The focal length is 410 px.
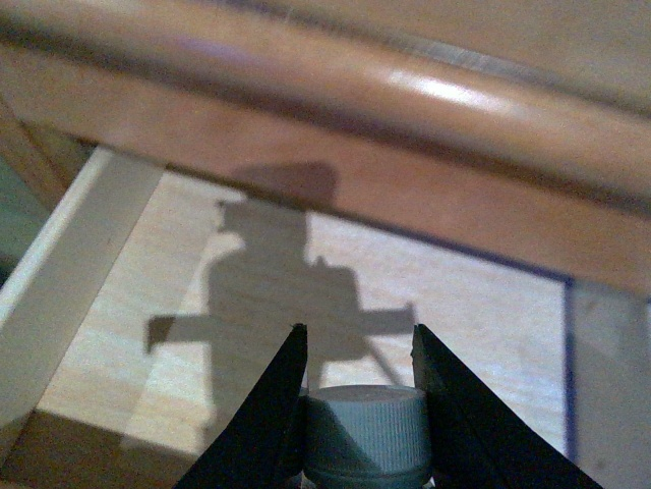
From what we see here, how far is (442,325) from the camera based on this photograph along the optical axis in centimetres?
30.4

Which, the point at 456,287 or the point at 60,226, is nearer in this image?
the point at 60,226

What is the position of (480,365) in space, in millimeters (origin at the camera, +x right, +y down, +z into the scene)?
(112, 84, 293)

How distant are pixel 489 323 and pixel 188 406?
0.223 metres

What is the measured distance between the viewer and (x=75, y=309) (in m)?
0.261

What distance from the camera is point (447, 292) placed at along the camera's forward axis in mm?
317

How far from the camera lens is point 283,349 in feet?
0.288

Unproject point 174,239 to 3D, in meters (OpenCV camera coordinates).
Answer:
(-0.116, -0.007, 0.311)

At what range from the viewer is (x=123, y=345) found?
270mm

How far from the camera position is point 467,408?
0.071 m

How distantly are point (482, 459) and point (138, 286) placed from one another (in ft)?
0.908

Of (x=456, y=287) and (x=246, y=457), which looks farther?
(x=456, y=287)

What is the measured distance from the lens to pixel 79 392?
0.834 ft

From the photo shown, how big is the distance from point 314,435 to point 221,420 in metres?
0.201

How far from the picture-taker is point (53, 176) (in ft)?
0.813

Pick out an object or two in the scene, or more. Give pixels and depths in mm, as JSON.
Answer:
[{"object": "bottle", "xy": [364, 433], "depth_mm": 74}]

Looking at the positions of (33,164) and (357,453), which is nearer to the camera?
(357,453)
